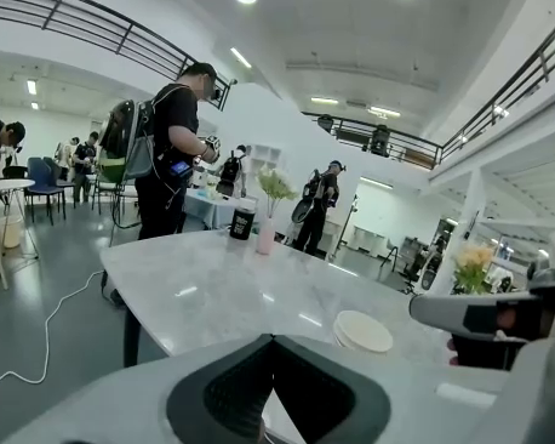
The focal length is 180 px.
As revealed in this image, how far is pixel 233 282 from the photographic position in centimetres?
39.6

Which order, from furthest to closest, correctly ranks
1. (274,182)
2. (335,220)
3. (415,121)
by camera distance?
(415,121) > (335,220) > (274,182)

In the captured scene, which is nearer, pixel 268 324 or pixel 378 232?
pixel 268 324

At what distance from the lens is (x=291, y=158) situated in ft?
13.059

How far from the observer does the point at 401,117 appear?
5.542 meters

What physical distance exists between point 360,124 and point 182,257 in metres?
6.112

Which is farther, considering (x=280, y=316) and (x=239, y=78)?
(x=239, y=78)

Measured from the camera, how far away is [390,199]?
4957mm

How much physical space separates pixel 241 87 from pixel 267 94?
2.872 ft

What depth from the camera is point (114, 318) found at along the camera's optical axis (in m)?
0.864

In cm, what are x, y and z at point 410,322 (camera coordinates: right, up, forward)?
(39.2, -28.1, 41.9)

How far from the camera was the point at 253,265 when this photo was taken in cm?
52.3

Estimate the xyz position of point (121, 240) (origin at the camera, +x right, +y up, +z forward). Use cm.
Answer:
(-194.5, -18.5, 187.4)

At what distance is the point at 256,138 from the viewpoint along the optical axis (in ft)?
13.890

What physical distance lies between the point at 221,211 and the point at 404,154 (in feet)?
17.711

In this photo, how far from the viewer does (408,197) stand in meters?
4.754

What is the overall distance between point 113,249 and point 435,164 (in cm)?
627.3

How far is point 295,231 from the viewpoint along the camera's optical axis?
365.3cm

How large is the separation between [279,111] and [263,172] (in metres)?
4.249

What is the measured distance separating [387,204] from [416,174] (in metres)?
1.183

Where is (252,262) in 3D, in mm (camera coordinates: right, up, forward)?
(-75, -122, 538)

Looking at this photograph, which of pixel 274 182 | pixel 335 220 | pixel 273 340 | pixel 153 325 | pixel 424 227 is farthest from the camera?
pixel 424 227

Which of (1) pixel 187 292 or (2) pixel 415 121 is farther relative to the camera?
(2) pixel 415 121
